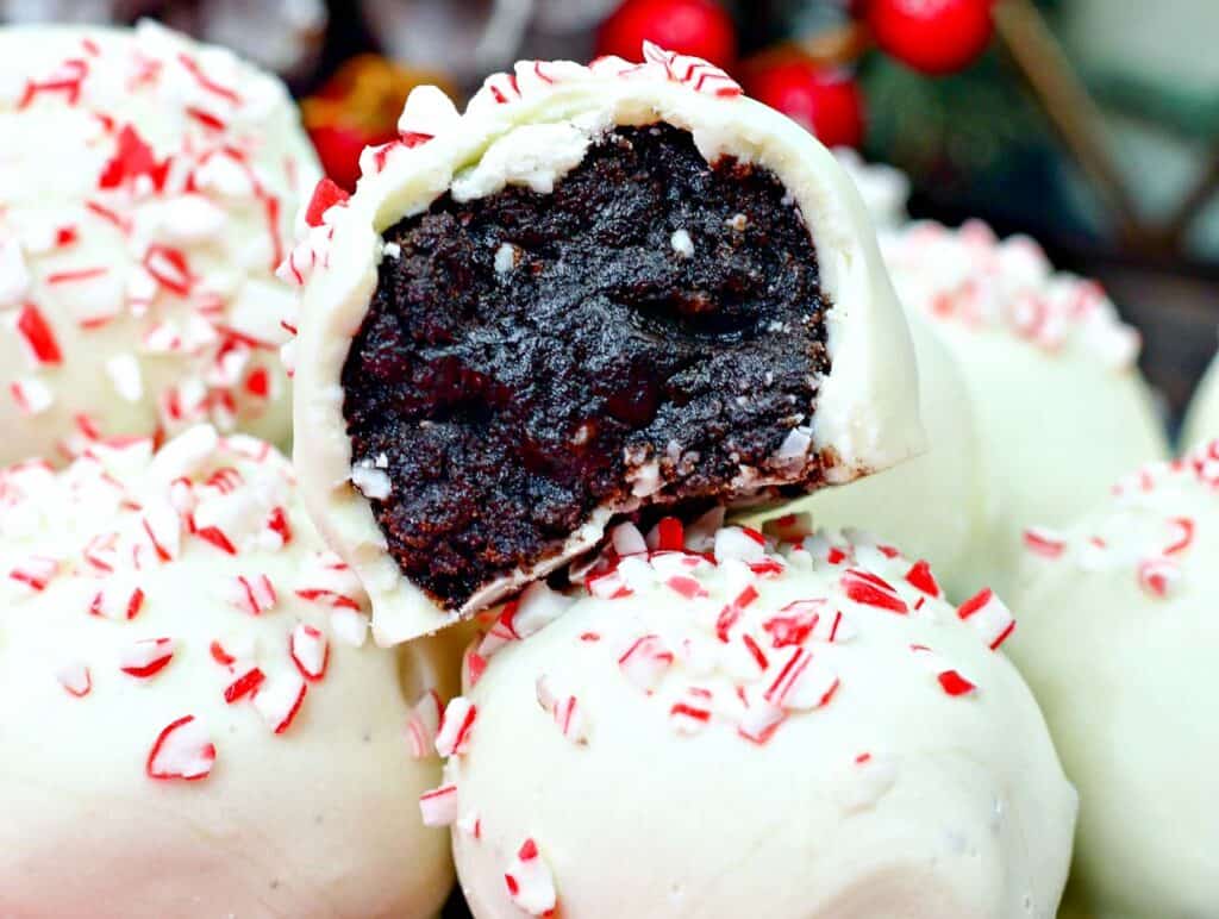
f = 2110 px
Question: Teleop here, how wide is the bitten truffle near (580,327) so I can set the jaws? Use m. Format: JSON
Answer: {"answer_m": 0.032}

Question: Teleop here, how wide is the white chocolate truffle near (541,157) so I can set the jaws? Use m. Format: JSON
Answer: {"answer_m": 0.031}

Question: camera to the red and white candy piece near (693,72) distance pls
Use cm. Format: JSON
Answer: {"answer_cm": 11.3}

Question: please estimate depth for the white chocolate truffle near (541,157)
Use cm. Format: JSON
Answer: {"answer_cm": 11.0}

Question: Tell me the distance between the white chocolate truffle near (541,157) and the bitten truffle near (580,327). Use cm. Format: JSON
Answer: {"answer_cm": 0.9}

